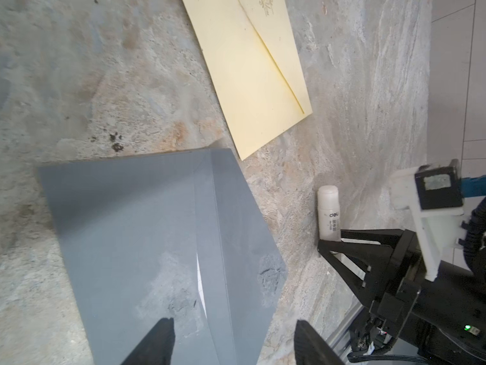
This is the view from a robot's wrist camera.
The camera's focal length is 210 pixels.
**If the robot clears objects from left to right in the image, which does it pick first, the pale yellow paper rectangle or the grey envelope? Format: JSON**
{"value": "the grey envelope"}

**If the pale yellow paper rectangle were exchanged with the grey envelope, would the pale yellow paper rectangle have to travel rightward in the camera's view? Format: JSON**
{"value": "no"}

